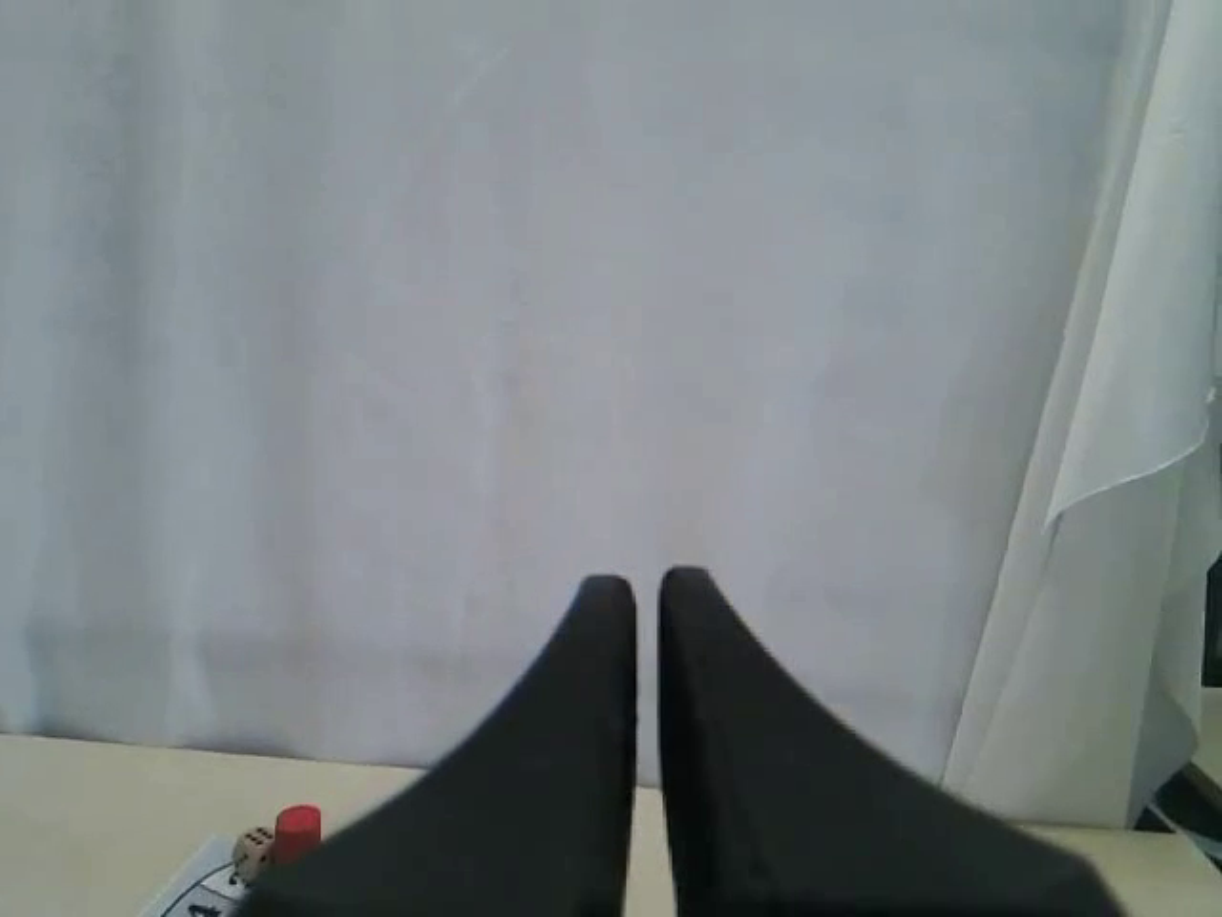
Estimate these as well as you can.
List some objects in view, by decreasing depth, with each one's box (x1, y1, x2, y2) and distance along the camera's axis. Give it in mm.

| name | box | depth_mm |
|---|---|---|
| white curtain | [0, 0, 1222, 823] | 836 |
| red cylinder | [271, 804, 321, 864] | 724 |

